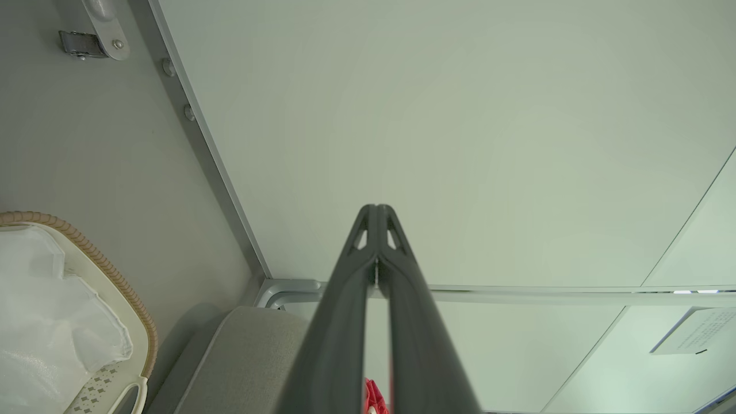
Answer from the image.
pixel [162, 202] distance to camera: 23.5 inches.
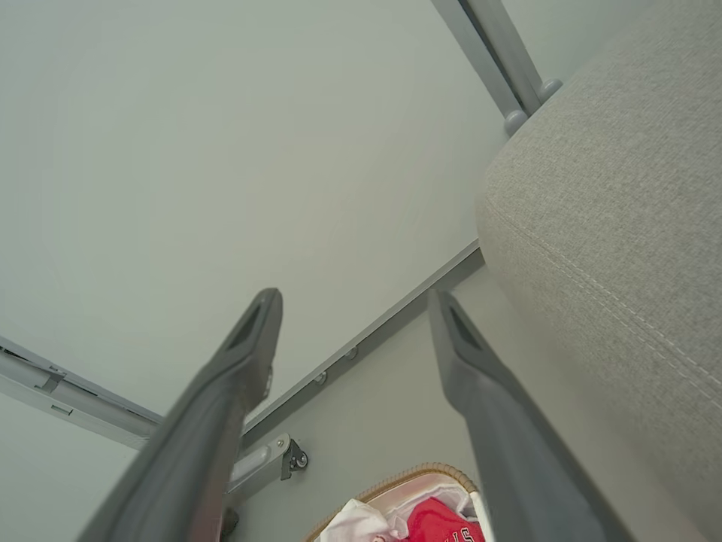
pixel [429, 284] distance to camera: 30.9 inches.
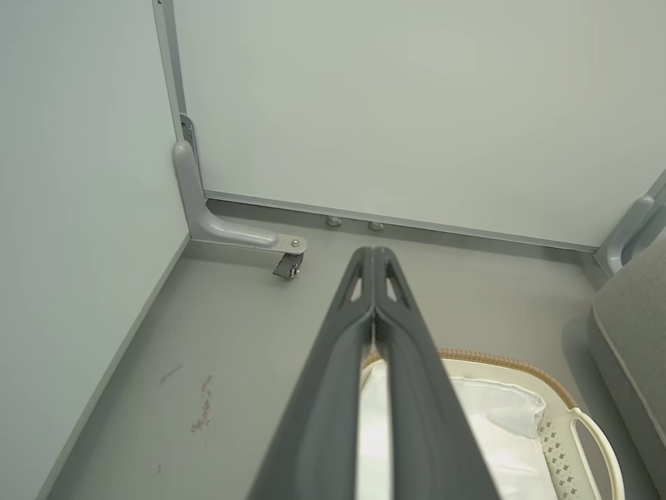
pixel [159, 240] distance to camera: 20.7 inches.
